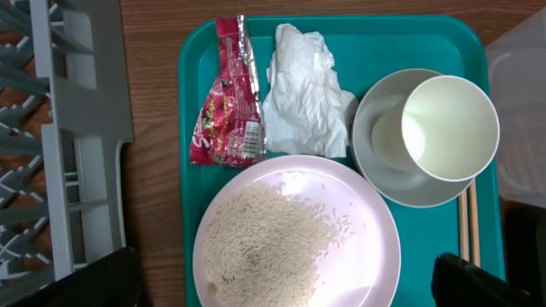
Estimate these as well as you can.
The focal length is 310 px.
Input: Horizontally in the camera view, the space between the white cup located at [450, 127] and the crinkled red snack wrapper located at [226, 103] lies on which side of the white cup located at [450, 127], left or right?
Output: Left.
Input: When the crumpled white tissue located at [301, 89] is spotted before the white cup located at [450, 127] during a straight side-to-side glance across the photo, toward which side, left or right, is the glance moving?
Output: Right.
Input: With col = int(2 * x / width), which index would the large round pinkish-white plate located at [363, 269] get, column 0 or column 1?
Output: Column 1.
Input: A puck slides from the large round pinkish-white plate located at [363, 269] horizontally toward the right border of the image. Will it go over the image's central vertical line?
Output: No.
